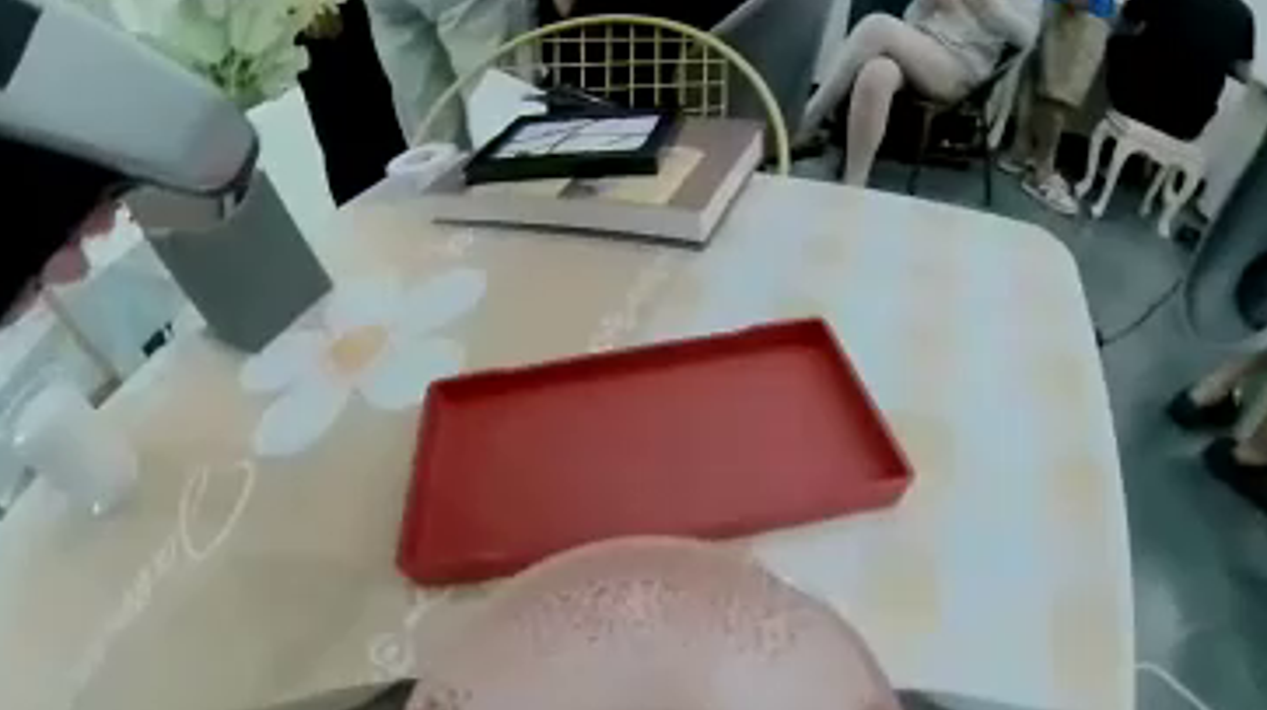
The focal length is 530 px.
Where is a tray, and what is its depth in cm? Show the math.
Position in the image: (649, 445)
Opposite edges: (409, 490), (881, 408)
Size in pixels = √((881 - 409)² + (490 - 408)²) = 479 px
Real size ≈ 20.5 cm
Distance = focal length · real size / size in pixels = 530 · 20.5 / 479 = 22.7 cm
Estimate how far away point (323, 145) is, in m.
1.105
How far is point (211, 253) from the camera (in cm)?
26.9
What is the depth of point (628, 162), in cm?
34.1
